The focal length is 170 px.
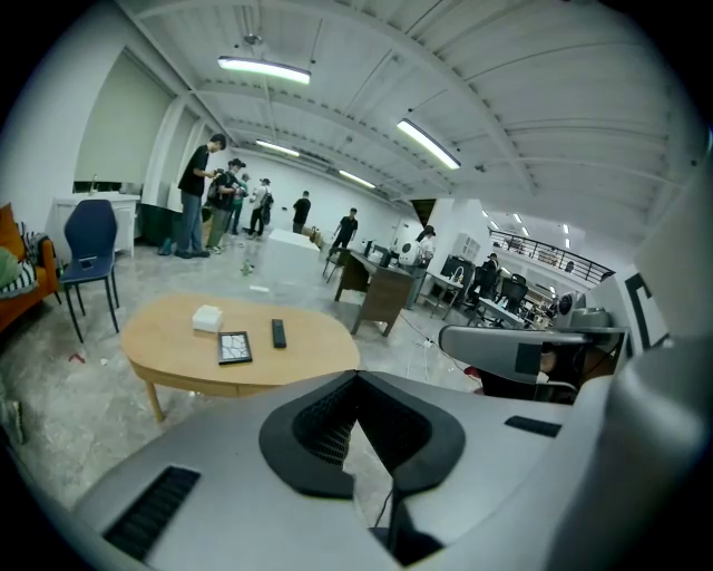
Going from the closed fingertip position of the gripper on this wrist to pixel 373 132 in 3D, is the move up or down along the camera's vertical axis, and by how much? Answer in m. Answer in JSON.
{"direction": "up", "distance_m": 2.895}

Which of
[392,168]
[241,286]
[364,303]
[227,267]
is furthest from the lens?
[392,168]

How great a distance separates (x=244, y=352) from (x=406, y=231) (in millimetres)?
5584

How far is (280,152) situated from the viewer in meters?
4.08

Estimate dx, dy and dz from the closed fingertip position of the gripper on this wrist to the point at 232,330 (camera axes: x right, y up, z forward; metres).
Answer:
(-0.497, -0.119, 0.469)

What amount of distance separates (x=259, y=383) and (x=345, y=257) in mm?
2477

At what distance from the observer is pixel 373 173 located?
4315 millimetres

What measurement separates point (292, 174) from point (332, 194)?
1468 mm

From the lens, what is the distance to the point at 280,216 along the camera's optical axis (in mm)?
5122

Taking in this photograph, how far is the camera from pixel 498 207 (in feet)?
9.02

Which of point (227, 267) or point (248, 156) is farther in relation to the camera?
point (248, 156)

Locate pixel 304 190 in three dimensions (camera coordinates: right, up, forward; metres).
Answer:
(-1.634, 3.205, 4.970)

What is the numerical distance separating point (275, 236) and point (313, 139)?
323.7cm

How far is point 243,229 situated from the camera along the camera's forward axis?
4522 mm

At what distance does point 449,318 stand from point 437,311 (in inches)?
12.74

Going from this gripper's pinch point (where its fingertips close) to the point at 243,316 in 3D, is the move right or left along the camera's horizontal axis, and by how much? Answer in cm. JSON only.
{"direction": "left", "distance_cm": 51.7}

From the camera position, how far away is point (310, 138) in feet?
11.04

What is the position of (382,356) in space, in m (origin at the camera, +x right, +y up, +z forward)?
(0.264, -0.646, 1.511)

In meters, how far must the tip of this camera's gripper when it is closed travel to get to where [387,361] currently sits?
1.51

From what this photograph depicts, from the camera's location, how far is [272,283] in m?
2.14

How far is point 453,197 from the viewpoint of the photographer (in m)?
3.37

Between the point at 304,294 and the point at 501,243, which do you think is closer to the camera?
the point at 304,294

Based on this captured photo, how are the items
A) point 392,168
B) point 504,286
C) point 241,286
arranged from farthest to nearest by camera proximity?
point 392,168, point 504,286, point 241,286

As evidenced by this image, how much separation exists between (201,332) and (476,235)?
578.5cm

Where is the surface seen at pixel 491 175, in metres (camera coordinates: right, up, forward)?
(2.426, 1.984, 2.161)

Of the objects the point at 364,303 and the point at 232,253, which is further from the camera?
the point at 232,253

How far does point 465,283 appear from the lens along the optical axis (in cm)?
314.2
